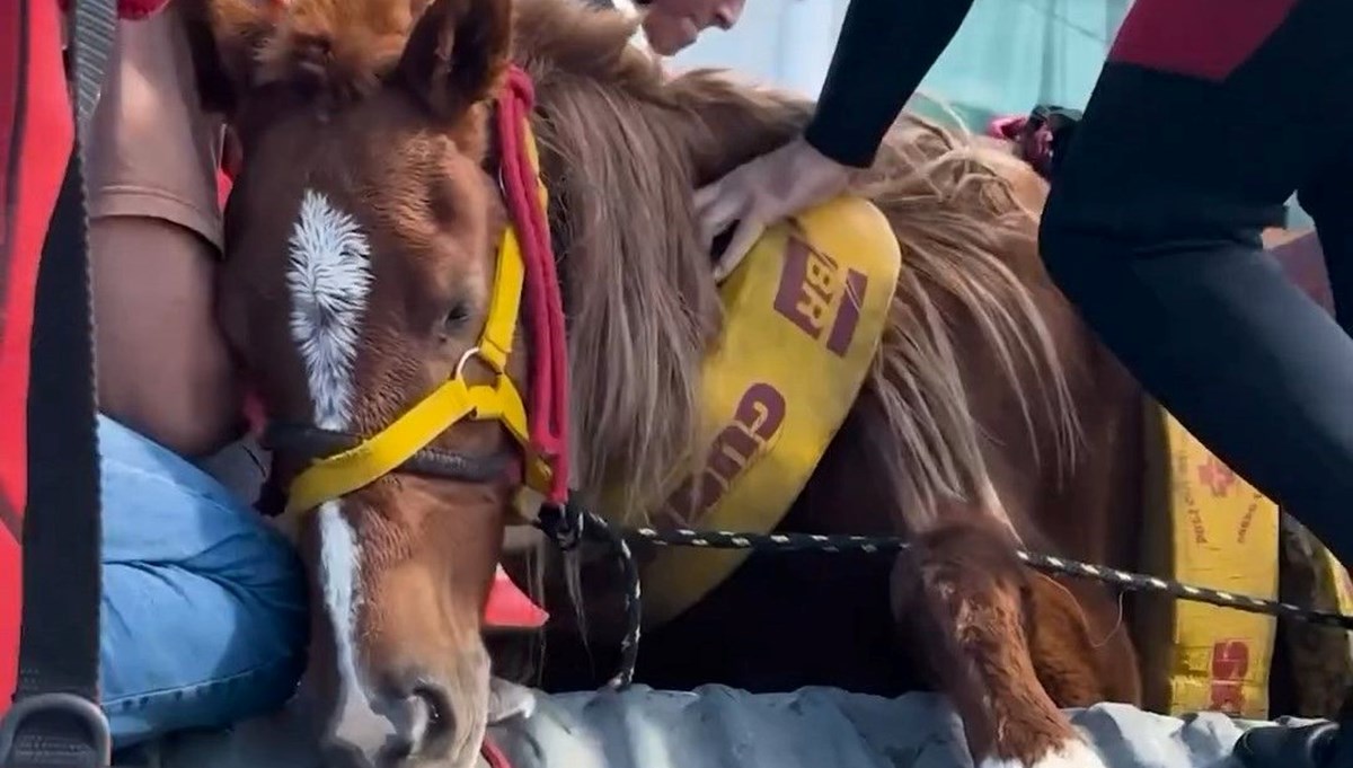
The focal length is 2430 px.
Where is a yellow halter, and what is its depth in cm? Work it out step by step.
Pixel: (445, 398)
Edges: (291, 514), (548, 195)
Size in pixels = sqrt((548 - 291)^2 + (514 - 195)^2) = 410 px
Real size: about 37.0 cm
Depth = focal length * real size / size in pixels = 2430 * 37.0 / 410 = 219.3 cm
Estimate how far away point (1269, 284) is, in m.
2.13
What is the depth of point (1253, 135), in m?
2.13
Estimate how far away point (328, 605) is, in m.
2.07
